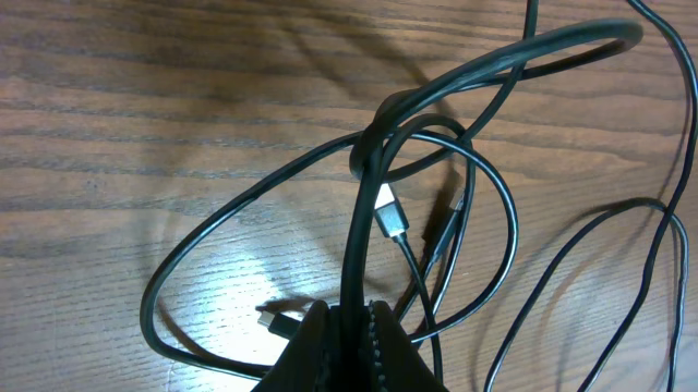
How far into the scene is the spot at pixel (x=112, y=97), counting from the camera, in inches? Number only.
5

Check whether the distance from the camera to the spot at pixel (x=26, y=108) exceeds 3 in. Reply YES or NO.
YES

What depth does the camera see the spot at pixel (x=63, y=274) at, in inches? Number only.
6

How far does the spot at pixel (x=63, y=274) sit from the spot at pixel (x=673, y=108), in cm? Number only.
39

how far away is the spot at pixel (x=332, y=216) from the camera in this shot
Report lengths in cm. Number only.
18

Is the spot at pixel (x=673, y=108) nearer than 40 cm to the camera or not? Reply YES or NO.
YES

